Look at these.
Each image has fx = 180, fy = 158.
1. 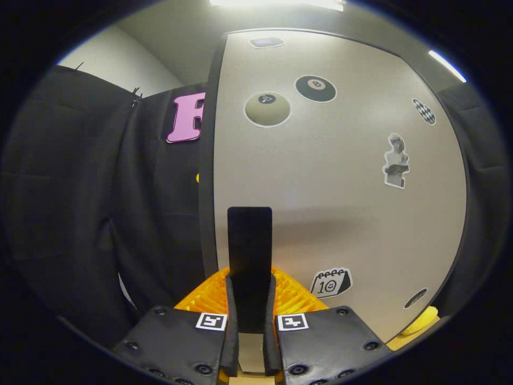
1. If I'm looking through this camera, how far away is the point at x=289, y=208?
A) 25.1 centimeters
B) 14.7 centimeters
B
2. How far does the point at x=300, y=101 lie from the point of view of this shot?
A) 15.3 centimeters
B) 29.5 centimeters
A
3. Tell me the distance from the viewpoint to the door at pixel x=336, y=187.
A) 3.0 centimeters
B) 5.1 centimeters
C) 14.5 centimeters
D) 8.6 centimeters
C
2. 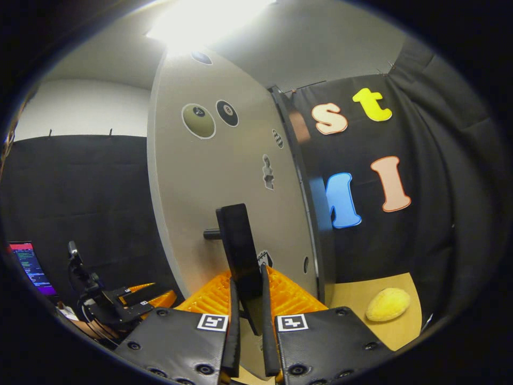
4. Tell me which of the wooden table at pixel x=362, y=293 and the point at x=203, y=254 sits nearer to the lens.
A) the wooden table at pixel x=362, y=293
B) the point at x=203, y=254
B
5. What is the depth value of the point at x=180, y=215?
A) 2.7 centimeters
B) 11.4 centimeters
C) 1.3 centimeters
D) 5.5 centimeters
B
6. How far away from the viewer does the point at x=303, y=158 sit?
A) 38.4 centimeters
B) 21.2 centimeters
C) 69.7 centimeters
A
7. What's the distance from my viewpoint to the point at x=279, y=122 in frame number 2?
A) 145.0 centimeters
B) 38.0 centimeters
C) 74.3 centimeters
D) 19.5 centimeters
B
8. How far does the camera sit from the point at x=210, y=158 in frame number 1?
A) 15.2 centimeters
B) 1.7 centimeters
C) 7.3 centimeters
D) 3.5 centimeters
A
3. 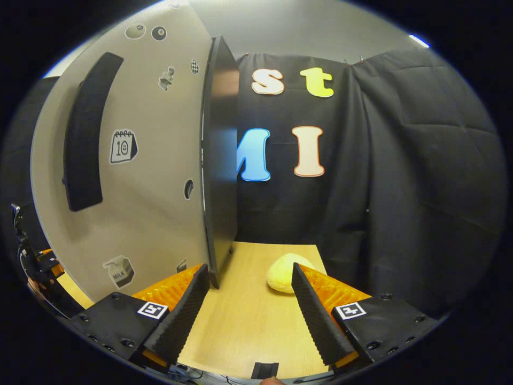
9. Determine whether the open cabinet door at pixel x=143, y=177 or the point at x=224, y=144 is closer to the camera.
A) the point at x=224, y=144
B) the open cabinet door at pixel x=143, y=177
B
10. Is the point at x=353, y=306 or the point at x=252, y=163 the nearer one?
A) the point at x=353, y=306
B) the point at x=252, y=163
A
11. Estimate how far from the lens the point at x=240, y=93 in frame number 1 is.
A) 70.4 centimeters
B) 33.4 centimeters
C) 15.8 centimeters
C
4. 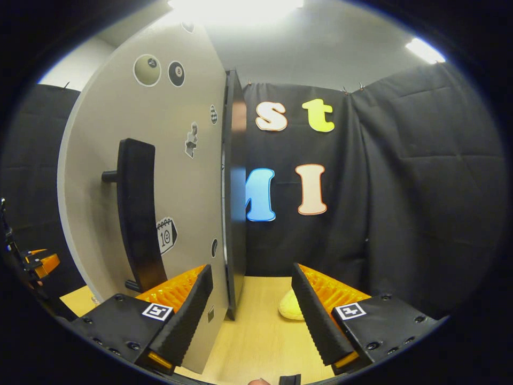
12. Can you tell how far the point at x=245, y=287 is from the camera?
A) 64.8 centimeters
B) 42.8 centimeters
A
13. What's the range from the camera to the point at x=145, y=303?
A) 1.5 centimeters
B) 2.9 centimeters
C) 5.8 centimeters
C
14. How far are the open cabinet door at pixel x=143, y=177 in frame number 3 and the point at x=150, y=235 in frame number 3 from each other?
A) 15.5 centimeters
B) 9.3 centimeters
B
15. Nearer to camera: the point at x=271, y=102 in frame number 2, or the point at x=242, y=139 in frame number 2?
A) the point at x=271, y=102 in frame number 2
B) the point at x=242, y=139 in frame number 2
B
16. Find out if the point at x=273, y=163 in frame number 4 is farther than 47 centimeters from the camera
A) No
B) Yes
B
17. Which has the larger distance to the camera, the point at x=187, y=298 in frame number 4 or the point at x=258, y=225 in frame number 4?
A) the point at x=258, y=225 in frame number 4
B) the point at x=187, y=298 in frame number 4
A
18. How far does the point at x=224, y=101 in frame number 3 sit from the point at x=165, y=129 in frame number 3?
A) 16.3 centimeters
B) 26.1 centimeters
B
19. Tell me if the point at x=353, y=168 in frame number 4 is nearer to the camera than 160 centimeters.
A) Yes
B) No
A
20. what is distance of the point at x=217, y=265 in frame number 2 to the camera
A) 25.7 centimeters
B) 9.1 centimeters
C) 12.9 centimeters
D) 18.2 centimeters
C
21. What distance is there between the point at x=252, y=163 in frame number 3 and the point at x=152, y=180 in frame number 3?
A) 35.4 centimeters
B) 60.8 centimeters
B
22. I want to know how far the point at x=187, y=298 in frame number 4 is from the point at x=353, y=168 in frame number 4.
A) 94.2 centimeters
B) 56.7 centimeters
A
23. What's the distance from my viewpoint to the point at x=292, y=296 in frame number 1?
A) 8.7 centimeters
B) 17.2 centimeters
A
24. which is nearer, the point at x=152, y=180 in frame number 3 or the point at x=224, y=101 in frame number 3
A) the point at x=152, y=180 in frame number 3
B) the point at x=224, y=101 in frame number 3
A
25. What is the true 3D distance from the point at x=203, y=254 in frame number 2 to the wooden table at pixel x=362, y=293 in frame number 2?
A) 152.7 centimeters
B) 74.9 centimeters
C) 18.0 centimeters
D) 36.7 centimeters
B
